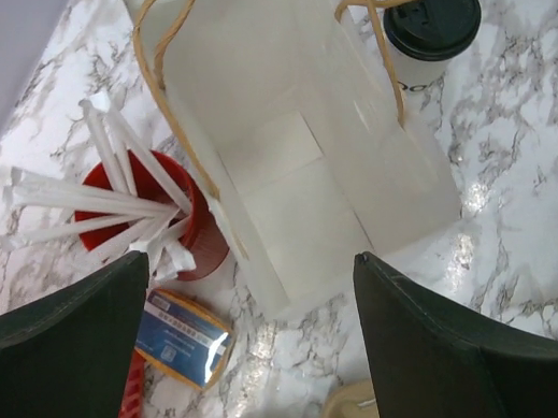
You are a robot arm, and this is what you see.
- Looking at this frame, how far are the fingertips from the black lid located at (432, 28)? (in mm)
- 346 mm.
